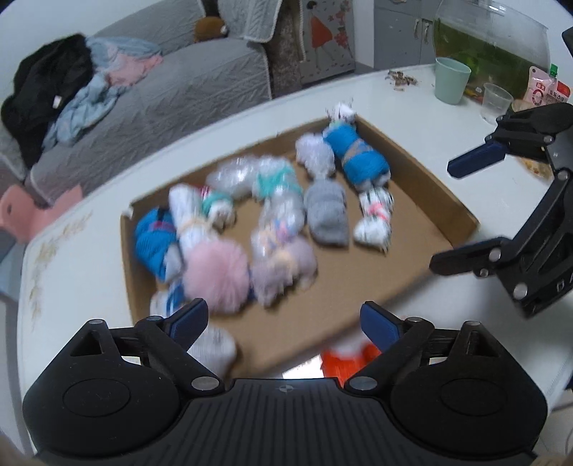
- est. distance the spot at (388, 92) to the spot at (201, 424) (metres): 0.545
- depth of the spot at (388, 92) (metres): 0.429
- the spot at (306, 75) distance to camera (metres): 1.276
- the spot at (328, 251) compared to the spot at (201, 424), nearer: spot at (201, 424)
- z offset the spot at (264, 83) from the spot at (423, 69) (metres): 0.505
- measured depth of the spot at (444, 174) (metres): 0.302
- d(the spot at (264, 83), the spot at (444, 174)) (metres): 0.969
- est. distance the spot at (423, 69) to the spot at (306, 75) (metres): 0.951
